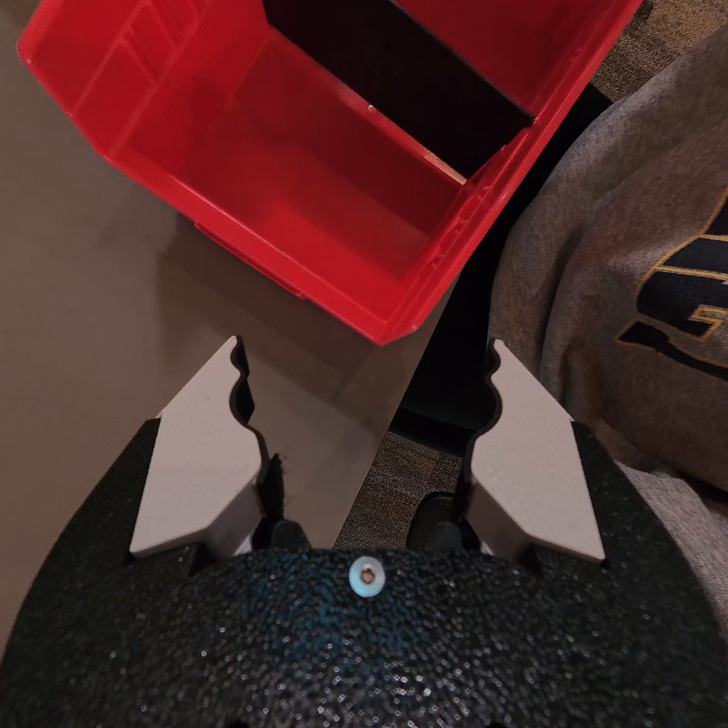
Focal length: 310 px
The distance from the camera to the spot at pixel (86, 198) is 23.0 centimetres.
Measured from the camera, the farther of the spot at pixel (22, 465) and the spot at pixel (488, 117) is the spot at pixel (22, 465).
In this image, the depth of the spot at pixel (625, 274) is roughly 21.5 centimetres.
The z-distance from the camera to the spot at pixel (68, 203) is 22.9 centimetres.
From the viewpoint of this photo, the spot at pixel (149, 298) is 23.9 centimetres away.
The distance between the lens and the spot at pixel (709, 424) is 20.7 centimetres.
